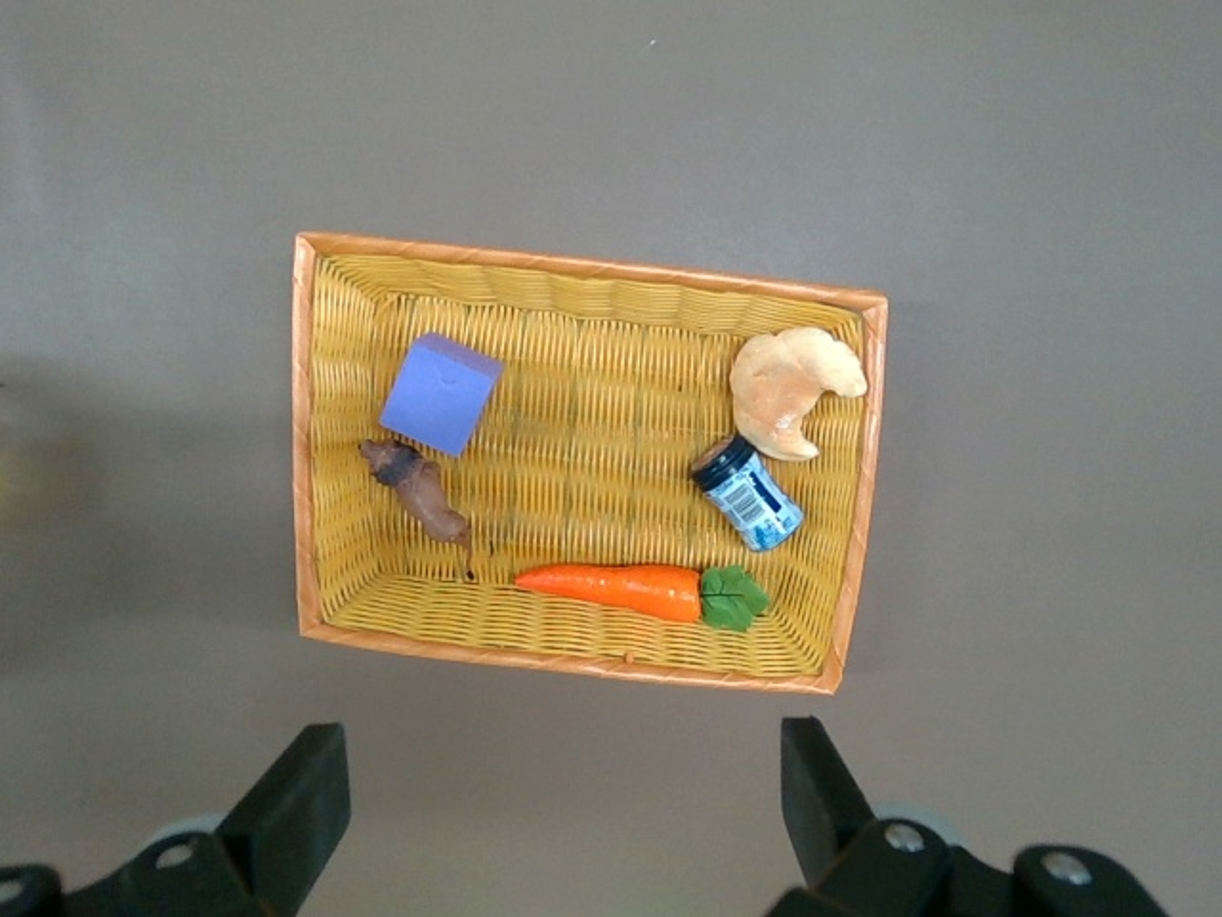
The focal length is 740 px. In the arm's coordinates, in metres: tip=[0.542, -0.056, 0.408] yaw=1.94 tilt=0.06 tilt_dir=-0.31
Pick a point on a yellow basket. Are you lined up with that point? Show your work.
Yellow basket: at (573, 262)
Going straight down, the gripper lands at: (617, 452)
Gap right in the picture ≈ -0.025 m
Gap up in the picture ≈ 0.134 m
Picture right, in the arm's axes = (cos(yaw), sin(yaw)) = (cos(1.94), sin(1.94)) = (-0.361, 0.933)
Picture up, in the arm's axes = (-sin(yaw), cos(yaw)) = (-0.933, -0.361)
Move = gap right * picture right + gap up * picture up = -0.025 * (-0.361, 0.933) + 0.134 * (-0.933, -0.361) = (-0.116, -0.072) m
New position = tip + move = (0.542, -0.056) + (-0.116, -0.072) = (0.426, -0.128) m
Distance to move = sqrt((-0.116)^2 + (-0.072)^2) = 0.137 m
Lined up (within 0.02 m)? 0.137 >= 0.02, so no
